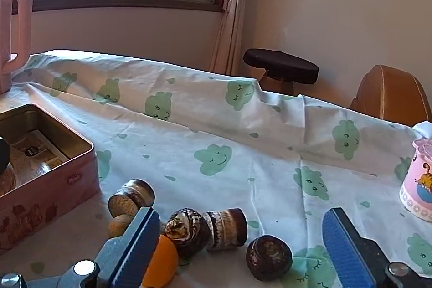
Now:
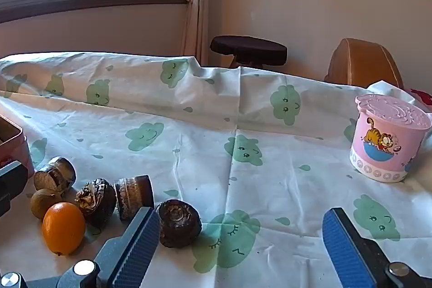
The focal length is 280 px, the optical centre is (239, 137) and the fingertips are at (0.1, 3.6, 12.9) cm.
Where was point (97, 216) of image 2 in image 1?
[190, 248]
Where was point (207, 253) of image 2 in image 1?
[296, 286]
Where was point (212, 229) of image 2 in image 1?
[298, 263]
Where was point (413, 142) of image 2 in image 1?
out of view
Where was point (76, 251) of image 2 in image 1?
[167, 285]
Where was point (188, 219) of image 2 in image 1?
[283, 255]
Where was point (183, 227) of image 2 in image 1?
[280, 263]
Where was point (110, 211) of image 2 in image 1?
[203, 244]
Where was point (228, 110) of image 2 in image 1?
[293, 140]
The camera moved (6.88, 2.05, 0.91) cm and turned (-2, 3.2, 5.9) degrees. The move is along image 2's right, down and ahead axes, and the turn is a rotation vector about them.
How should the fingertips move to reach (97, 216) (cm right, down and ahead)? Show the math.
Same point in image 1: (190, 248)
Lens distortion: too large to triangulate
Estimated depth ≈ 18.7 cm
Right of the camera ≈ -10.8 cm
Down from the camera ≈ 6.0 cm
Offset = (right, down, depth) - fingertips = (-10.8, 6.0, 18.7) - (0.1, 3.6, 12.9) = (-10.9, 2.4, 5.8) cm
Is that point where the fingertips would close? no
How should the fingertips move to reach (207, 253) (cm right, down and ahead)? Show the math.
Same point in image 1: (296, 286)
Lens distortion: too large to triangulate
Estimated depth ≈ 19.2 cm
Right of the camera ≈ -2.4 cm
Down from the camera ≈ 8.5 cm
Offset = (right, down, depth) - fingertips = (-2.4, 8.5, 19.2) - (0.1, 3.6, 12.9) = (-2.5, 4.9, 6.3) cm
Is that point where the fingertips would close? no
